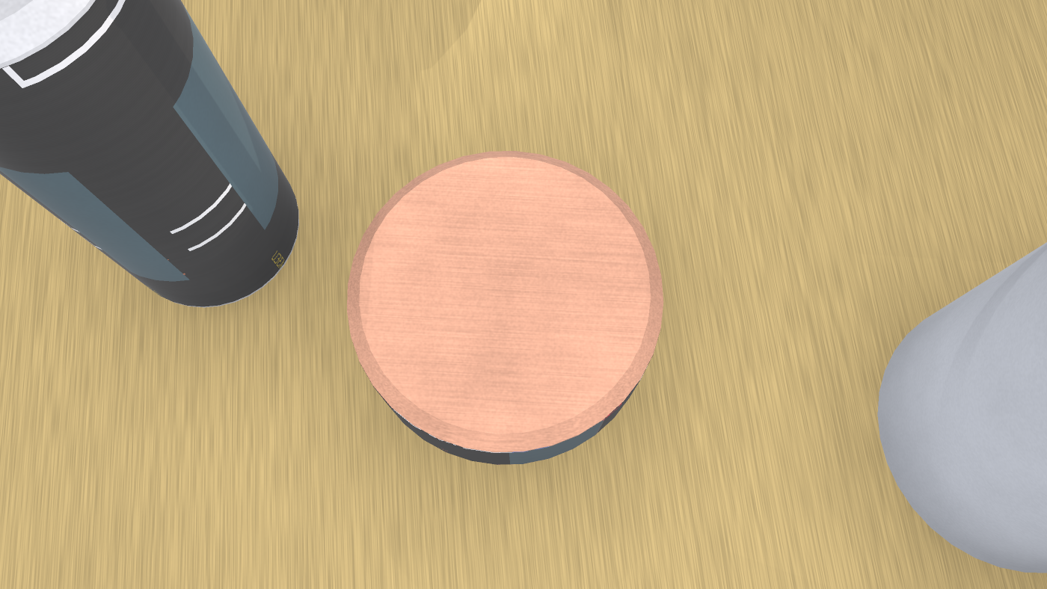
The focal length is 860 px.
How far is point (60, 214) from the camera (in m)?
0.196
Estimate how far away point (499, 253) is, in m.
0.231
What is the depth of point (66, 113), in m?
0.156
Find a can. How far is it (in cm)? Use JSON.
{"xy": [505, 306], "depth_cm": 22.6}
